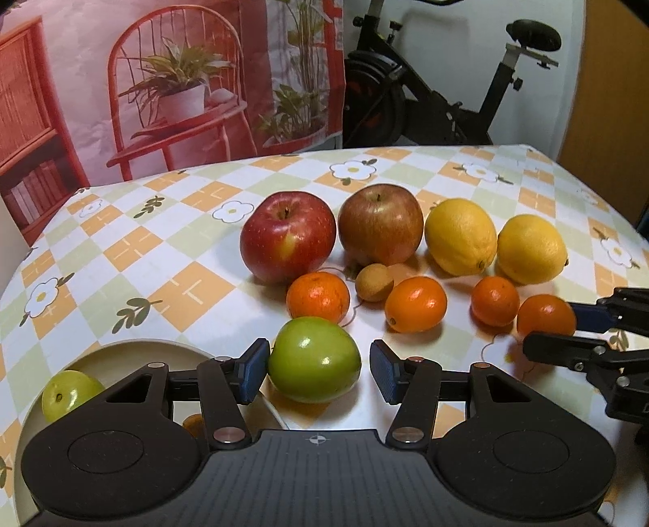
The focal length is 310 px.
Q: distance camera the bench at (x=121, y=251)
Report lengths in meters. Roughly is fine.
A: 0.27 meters
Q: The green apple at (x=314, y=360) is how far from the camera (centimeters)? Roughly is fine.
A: 13 centimeters
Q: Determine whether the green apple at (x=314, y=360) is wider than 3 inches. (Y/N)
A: N
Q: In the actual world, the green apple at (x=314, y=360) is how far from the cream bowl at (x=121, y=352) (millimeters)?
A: 123 millimeters
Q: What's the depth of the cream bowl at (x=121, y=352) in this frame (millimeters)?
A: 156 millimeters
